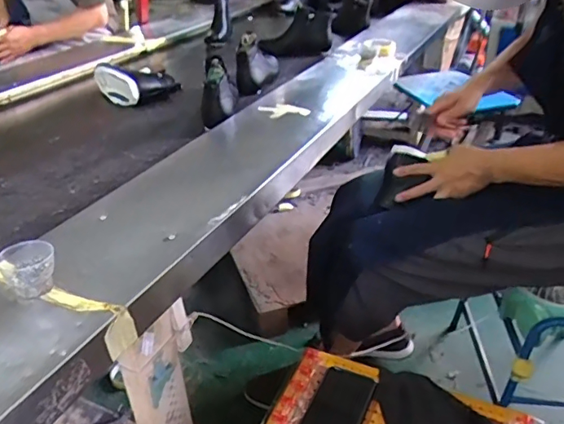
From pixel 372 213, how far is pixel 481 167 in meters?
0.239

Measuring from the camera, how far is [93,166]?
3.367 feet

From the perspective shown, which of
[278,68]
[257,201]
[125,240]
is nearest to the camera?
[125,240]

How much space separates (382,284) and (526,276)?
27.4cm

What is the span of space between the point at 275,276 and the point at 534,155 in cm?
95.7

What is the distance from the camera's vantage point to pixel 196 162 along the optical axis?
0.949m

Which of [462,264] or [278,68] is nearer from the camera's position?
[462,264]

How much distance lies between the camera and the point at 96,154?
3.509ft

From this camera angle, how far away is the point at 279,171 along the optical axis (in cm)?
91.1

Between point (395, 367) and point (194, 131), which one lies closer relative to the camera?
point (194, 131)

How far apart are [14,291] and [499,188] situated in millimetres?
806

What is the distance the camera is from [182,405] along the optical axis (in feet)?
3.269

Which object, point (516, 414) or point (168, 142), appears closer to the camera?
point (516, 414)

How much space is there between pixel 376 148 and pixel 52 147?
6.873 feet

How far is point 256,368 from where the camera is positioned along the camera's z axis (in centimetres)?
141.4

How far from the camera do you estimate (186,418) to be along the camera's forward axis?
1.019 m

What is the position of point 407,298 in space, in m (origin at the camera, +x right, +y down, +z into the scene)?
(0.270, 0.187, 1.097)

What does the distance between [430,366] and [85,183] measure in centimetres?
102.9

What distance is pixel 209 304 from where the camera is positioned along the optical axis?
167.6cm

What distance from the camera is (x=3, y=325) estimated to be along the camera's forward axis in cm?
58.5

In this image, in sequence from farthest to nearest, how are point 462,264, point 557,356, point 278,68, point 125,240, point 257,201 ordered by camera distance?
point 278,68 > point 557,356 > point 462,264 > point 257,201 > point 125,240

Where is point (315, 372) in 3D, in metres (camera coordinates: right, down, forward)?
(0.054, 0.256, 0.813)

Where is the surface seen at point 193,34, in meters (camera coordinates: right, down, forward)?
(-0.355, -0.711, 2.040)
